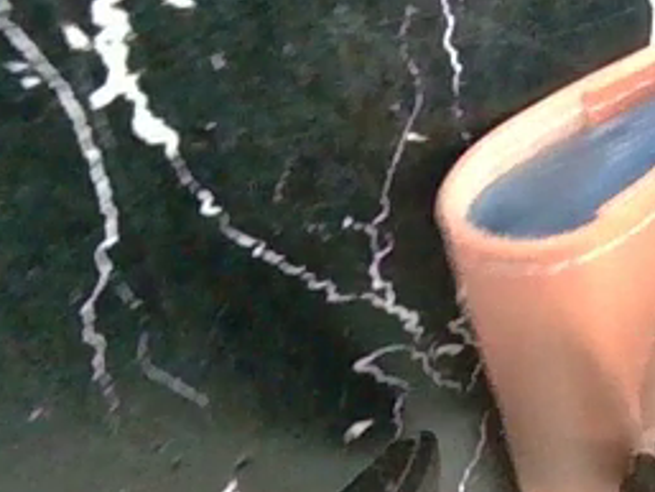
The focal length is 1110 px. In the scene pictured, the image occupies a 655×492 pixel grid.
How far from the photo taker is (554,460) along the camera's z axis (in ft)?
0.440

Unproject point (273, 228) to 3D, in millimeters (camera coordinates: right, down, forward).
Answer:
(-5, -2, 116)

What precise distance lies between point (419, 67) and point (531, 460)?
54 mm

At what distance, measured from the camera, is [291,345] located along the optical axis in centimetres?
12.8

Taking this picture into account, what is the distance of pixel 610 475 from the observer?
13.6 cm

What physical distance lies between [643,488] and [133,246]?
0.060 m

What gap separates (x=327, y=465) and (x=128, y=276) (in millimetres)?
45

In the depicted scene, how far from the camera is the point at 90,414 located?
4.75 inches

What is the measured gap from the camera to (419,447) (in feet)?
0.455

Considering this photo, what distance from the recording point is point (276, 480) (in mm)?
141

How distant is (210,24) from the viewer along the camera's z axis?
10.0 centimetres

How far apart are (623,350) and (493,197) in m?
0.023

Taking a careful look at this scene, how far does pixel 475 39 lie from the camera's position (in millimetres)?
113

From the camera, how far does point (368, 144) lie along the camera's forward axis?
115mm

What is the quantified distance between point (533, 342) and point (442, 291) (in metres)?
0.019

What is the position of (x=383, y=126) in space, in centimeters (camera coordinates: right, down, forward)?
(0.6, -1.2, 11.5)

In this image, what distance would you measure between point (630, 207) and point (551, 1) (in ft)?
0.076

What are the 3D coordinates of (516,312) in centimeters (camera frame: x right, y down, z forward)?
(2.0, 0.7, 11.5)
